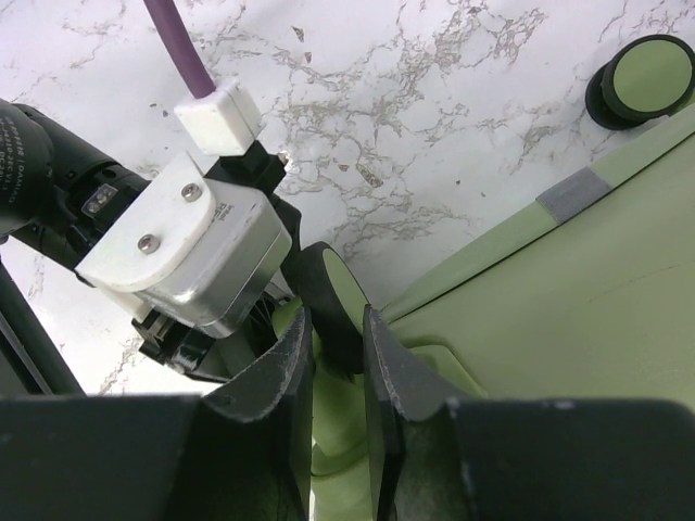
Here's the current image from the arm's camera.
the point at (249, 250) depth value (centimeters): 13.1
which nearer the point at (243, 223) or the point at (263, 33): point at (243, 223)
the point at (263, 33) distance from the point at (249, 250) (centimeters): 27.4
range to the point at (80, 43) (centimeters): 33.9
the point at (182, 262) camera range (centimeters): 12.4
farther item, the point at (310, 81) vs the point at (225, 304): point at (310, 81)
